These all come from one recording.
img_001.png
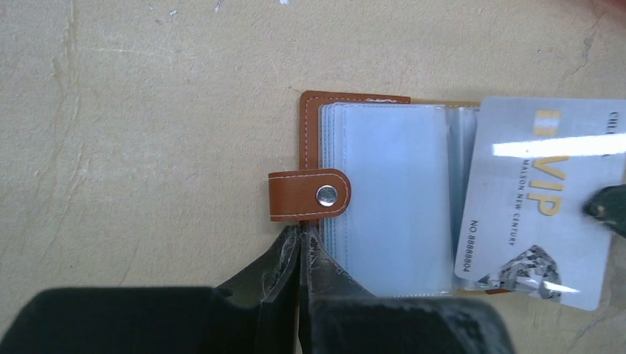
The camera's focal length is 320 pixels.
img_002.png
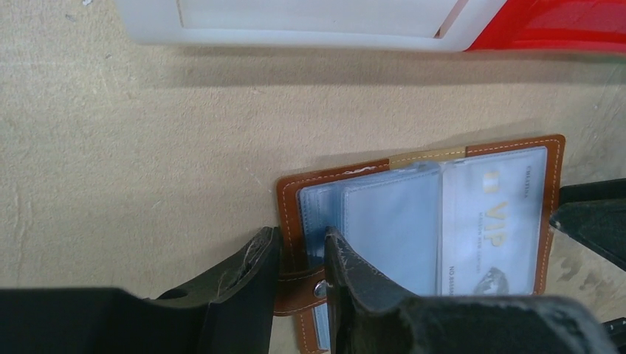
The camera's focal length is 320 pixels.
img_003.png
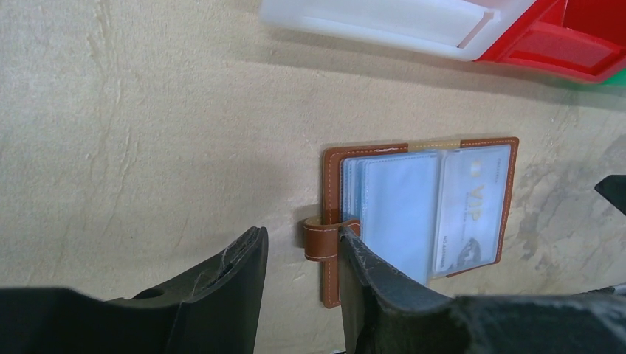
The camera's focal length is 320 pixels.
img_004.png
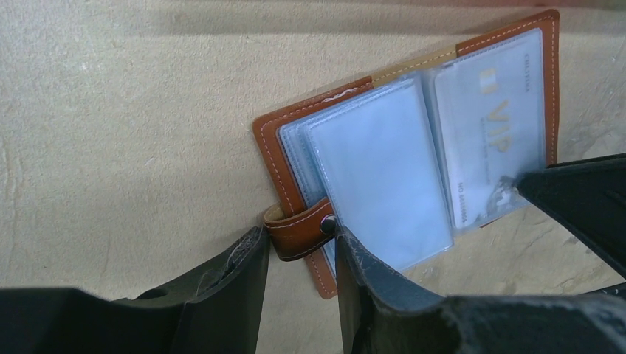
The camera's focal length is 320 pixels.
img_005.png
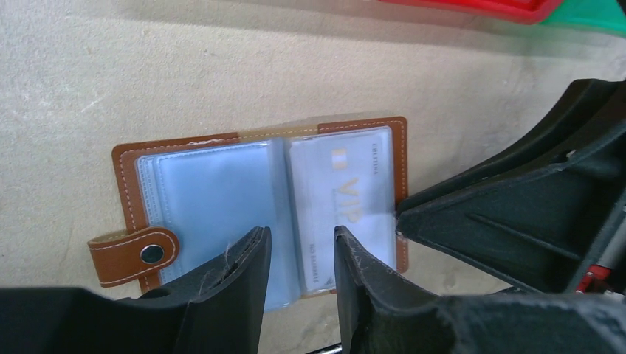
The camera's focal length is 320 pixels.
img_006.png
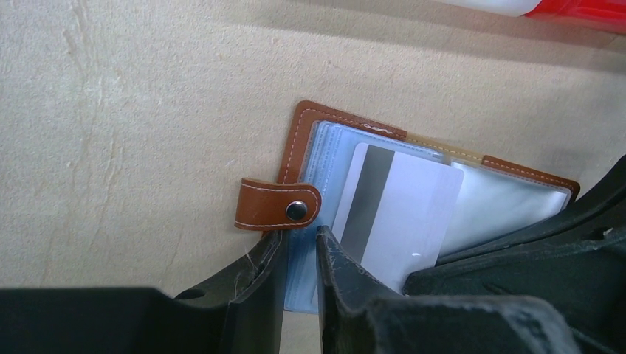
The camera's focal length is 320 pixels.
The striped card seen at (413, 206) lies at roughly 155 mm from the camera.
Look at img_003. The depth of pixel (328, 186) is 184 mm.
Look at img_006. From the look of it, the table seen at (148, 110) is 129 mm from the camera.
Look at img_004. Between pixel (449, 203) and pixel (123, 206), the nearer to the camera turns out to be pixel (123, 206).
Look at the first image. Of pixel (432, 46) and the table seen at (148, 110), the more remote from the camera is pixel (432, 46).
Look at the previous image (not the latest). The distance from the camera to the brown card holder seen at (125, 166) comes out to 147 mm.
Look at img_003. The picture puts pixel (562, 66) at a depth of 196 mm.
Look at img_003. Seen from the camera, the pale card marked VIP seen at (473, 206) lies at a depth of 226 mm.
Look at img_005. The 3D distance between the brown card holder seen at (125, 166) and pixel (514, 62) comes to 266 mm.
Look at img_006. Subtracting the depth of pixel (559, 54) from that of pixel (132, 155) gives -48 mm.
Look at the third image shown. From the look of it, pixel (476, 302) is 32 mm from the camera.
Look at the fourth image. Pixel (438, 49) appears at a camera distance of 151 mm.
